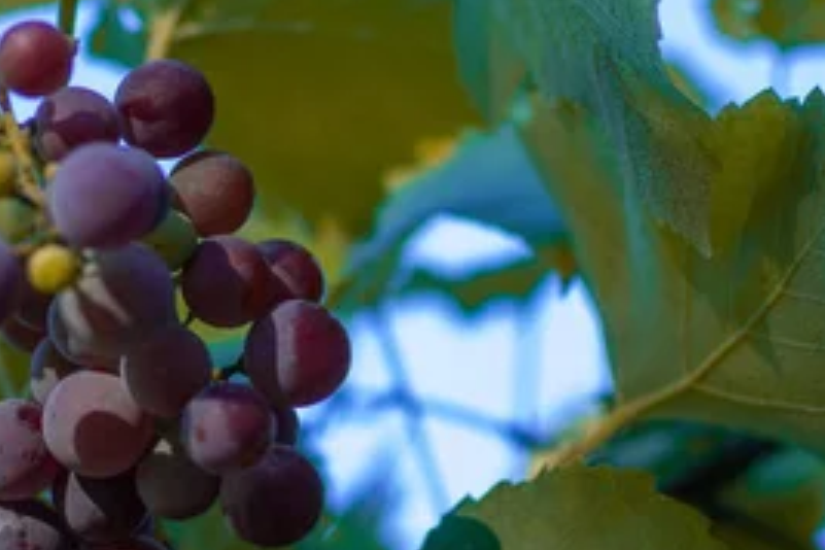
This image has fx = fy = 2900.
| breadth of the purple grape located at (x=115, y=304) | 1.6 centimeters |
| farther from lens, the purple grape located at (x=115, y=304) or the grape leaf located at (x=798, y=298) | the grape leaf |
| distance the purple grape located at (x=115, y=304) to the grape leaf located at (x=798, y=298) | 13.9 centimeters |
